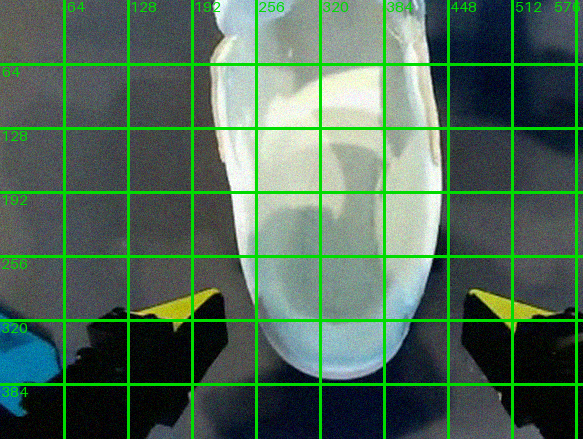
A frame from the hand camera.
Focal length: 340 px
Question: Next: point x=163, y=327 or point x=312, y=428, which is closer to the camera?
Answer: Point x=163, y=327

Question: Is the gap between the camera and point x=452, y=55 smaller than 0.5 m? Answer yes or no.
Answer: Yes

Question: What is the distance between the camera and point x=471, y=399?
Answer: 0.213 m

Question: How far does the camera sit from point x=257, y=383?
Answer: 0.231 m

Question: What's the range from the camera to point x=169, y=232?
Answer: 0.232 m

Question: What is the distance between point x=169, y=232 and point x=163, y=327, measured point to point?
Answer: 0.164 m

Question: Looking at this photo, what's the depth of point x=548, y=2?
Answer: 0.182 m

